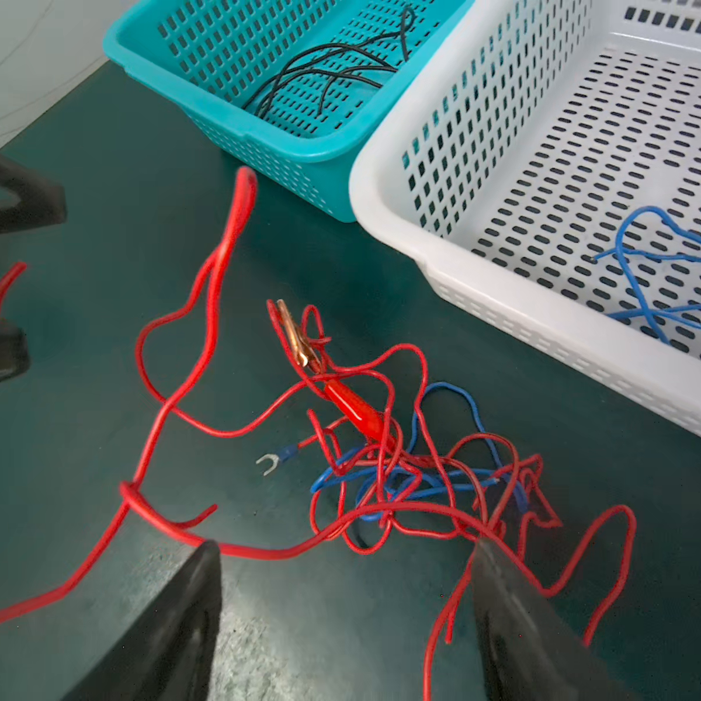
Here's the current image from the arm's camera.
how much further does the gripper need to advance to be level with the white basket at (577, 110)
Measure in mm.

Approx. 287 mm.

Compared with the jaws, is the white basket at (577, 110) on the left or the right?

The white basket at (577, 110)? right.

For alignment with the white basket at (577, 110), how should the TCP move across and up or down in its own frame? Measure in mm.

Move the gripper 185 mm right and 98 mm up.

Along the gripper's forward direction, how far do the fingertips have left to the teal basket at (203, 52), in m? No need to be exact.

0.37 m or so.

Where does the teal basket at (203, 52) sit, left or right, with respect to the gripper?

Confirmed: left.

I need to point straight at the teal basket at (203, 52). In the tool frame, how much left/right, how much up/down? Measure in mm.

Aligning the claw with the teal basket at (203, 52) in the gripper's own frame takes 125 mm left and 144 mm up.

